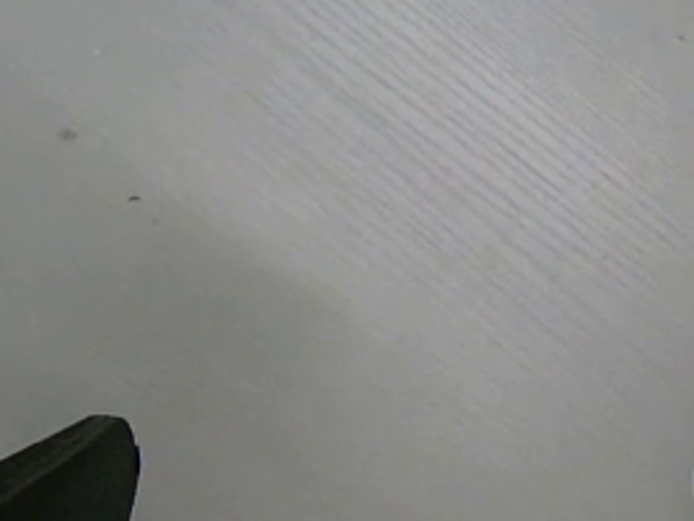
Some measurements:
Q1. What's the range from the camera to the spot at 213,60? In centimeters, please.
A1. 34 centimetres

Q2. Find out if the spot at 547,208 is farther than 20 centimetres from the camera
A2. Yep

Q3. The spot at 9,40 — depth? In centimeters, please.
A3. 34 centimetres

Q4. What's the length of the vector from the spot at 9,40 to the spot at 120,174? In centimeters, please.
A4. 5 centimetres

Q5. The spot at 213,60 from the spot at 596,364, distance? In centimeters, please.
A5. 17 centimetres

